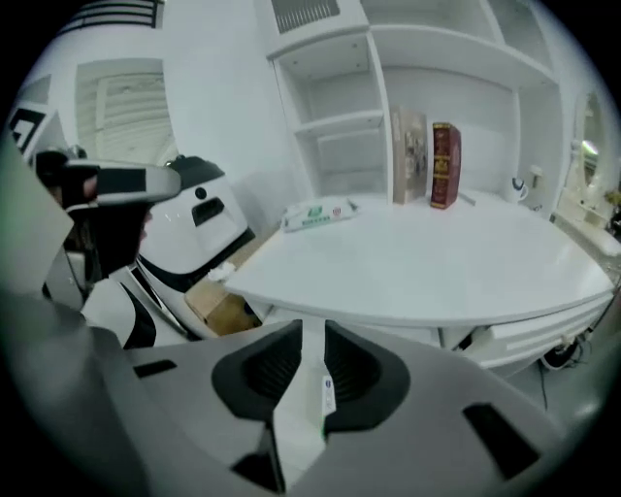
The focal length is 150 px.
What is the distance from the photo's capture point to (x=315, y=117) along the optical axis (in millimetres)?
505

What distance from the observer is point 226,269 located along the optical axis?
391 millimetres

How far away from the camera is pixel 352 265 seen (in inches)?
8.56

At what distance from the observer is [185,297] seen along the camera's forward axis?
1.095 ft

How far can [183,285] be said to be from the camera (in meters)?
0.457

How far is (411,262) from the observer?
0.639 feet

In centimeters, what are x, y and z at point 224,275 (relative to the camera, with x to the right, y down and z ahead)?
(-24.8, 7.6, 37.3)

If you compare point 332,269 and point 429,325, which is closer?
point 429,325

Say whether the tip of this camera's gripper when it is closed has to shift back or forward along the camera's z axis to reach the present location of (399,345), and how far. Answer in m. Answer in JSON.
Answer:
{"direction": "back", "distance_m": 0.043}

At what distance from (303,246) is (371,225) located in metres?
0.159

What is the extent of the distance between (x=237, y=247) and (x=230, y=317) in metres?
0.432

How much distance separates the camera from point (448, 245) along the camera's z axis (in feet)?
0.673

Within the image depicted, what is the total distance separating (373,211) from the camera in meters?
0.378

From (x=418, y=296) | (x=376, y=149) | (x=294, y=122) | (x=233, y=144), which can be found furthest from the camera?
(x=233, y=144)

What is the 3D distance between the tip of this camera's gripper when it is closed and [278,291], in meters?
0.102

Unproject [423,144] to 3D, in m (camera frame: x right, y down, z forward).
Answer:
(0.349, -0.329, 0.339)

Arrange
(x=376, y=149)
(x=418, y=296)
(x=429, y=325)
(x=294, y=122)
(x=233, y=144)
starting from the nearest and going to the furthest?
(x=429, y=325)
(x=418, y=296)
(x=294, y=122)
(x=376, y=149)
(x=233, y=144)

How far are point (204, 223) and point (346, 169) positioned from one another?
65.1 cm

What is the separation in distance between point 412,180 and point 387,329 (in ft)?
1.372

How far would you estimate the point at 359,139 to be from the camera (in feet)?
1.665

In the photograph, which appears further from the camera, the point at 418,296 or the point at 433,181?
the point at 433,181

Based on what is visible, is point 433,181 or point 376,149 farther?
point 376,149

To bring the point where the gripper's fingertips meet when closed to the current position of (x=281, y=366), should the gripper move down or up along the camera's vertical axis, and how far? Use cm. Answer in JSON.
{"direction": "down", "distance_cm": 2.1}

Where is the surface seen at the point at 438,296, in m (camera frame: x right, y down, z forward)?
(0.148, 0.057, 0.138)

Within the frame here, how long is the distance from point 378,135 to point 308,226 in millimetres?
500

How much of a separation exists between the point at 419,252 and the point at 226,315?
1.466ft

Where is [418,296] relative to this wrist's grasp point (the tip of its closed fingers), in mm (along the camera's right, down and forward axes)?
(132, 4, 40)
